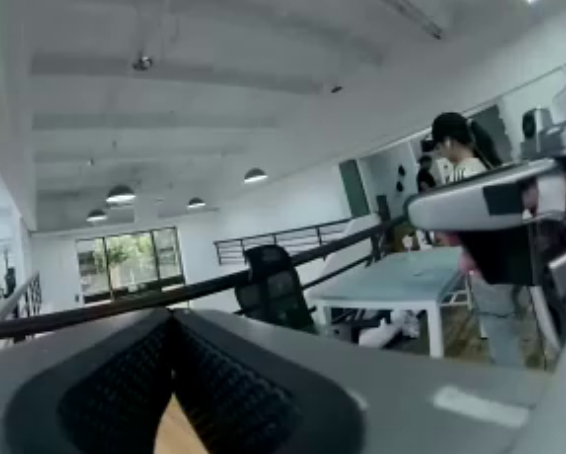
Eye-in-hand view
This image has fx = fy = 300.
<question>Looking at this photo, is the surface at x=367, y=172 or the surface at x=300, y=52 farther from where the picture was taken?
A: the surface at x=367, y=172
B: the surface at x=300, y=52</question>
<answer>A: the surface at x=367, y=172</answer>
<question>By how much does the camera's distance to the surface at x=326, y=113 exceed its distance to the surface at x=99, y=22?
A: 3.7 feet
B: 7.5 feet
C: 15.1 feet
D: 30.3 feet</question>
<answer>C: 15.1 feet</answer>
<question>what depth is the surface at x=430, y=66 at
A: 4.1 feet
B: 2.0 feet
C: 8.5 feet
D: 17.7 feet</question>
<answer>D: 17.7 feet</answer>
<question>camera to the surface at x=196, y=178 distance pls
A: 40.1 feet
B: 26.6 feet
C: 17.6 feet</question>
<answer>B: 26.6 feet</answer>
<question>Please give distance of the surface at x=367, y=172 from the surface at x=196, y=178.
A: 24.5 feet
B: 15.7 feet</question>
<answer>B: 15.7 feet</answer>
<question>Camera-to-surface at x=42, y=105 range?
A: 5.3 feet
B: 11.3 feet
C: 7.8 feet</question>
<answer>B: 11.3 feet</answer>
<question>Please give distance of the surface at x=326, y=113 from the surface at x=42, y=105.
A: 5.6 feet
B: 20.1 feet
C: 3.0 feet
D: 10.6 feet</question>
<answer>B: 20.1 feet</answer>
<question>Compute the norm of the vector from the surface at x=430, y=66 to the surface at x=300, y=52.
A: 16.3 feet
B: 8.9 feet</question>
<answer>B: 8.9 feet</answer>
